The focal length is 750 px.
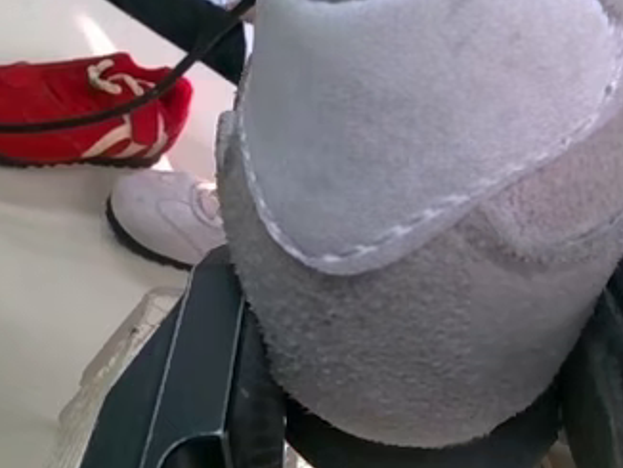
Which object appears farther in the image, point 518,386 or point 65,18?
point 65,18

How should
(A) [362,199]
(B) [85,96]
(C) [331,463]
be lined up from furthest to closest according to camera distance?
1. (B) [85,96]
2. (C) [331,463]
3. (A) [362,199]

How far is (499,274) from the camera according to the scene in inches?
2.44

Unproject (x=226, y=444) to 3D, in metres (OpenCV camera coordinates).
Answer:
(-0.007, 0.017, 0.062)

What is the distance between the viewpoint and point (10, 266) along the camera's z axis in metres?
0.435

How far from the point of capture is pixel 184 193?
504 millimetres

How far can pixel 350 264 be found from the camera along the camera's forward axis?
0.062m

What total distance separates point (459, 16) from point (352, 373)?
34 millimetres

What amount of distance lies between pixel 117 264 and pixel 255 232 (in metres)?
0.439

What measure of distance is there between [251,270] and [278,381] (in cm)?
1.3

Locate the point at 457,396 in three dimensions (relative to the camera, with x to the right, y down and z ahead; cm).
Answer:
(1.4, 1.6, 7.1)

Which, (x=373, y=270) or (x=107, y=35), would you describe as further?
(x=107, y=35)

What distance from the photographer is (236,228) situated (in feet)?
0.233

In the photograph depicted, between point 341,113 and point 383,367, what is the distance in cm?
2.4

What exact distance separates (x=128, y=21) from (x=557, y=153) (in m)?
0.678

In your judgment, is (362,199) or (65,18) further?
(65,18)

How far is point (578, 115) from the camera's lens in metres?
0.059

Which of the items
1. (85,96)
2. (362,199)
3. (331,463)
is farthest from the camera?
(85,96)

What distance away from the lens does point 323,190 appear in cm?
6.2

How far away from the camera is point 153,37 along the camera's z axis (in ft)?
2.271

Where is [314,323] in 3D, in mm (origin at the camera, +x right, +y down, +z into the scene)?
(0, 8, 68)

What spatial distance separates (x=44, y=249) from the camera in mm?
460
